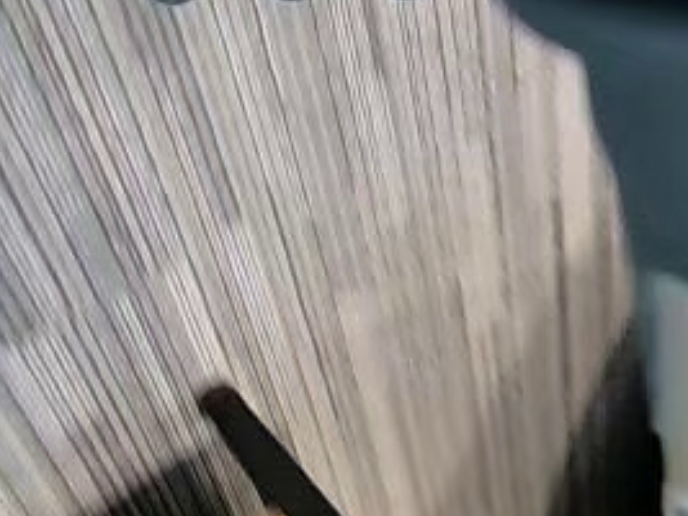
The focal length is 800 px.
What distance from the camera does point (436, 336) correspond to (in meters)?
0.663

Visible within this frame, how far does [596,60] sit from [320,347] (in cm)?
52.2

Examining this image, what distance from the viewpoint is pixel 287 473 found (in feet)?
1.551

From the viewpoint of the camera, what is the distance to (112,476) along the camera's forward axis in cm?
51.8

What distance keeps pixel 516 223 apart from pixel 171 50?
0.338m

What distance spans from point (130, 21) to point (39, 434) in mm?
250

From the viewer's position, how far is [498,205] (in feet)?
2.082

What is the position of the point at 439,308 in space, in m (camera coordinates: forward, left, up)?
(0.646, -0.073, -0.039)

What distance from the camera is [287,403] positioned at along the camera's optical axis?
59.0 centimetres

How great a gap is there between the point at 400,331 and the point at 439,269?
0.185 ft

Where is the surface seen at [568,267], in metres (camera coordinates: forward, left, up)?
(0.727, -0.191, -0.007)

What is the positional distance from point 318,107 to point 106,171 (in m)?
0.139

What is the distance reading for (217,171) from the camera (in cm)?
47.0

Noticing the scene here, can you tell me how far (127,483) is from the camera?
1.733 ft

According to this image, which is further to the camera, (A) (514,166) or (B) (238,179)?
(A) (514,166)

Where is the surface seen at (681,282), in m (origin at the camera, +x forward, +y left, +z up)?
(0.084, -0.033, -0.002)

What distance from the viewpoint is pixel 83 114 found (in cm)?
40.7

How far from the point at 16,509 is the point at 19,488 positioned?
17mm

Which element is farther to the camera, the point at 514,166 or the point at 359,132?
the point at 514,166

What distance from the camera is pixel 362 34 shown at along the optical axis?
490 millimetres
